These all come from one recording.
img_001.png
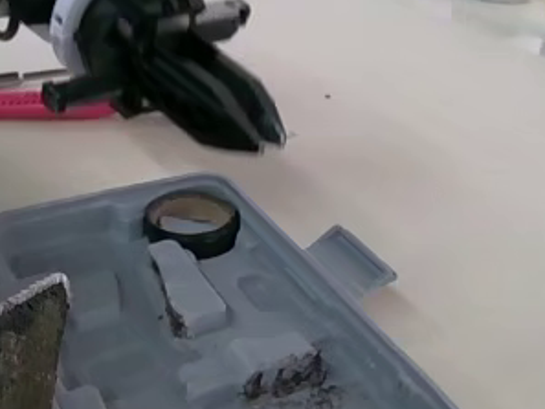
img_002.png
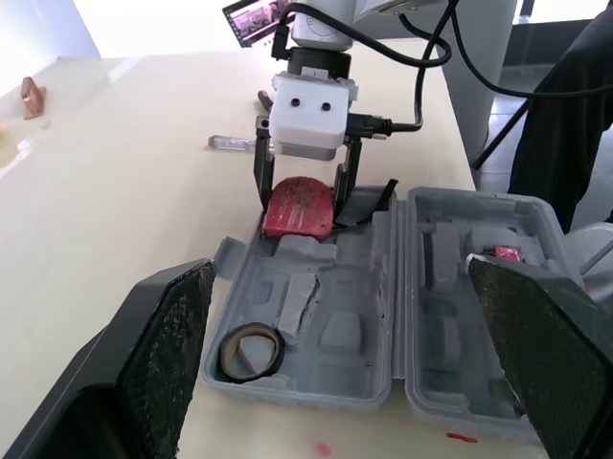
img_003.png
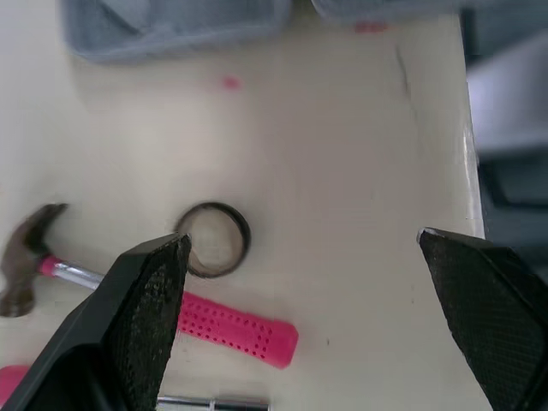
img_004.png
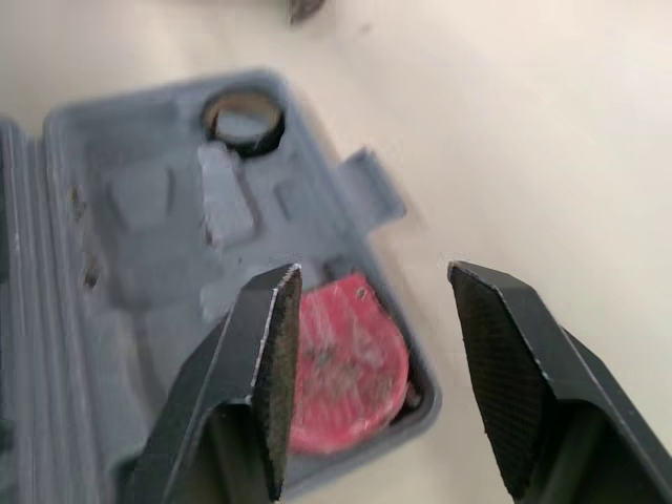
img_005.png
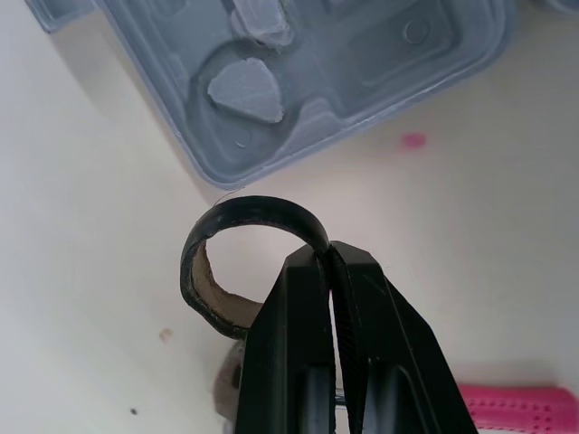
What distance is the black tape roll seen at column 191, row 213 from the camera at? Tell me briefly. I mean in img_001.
Depth: 32.1cm.
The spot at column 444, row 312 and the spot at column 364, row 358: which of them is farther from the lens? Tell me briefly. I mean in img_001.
The spot at column 444, row 312 is more distant.
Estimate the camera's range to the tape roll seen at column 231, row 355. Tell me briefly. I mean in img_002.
The depth is 25.3cm.
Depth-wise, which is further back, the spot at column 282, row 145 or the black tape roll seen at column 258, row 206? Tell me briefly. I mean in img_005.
Looks like the spot at column 282, row 145.
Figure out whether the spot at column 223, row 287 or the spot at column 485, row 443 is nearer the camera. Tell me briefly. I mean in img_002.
It's the spot at column 485, row 443.
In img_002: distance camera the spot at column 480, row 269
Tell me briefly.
Roughly 9.8cm.
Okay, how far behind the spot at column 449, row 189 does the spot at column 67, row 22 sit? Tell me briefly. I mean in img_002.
Approximately 45.0cm.
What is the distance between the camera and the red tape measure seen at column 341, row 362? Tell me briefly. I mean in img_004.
14.6cm.
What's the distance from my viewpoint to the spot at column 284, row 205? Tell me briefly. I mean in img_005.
8.3cm, roughly.
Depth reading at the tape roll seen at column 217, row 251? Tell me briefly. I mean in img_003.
Estimated at 18.0cm.
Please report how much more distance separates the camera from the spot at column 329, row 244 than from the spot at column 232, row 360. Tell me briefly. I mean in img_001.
The spot at column 329, row 244 sits 6.7cm further back.
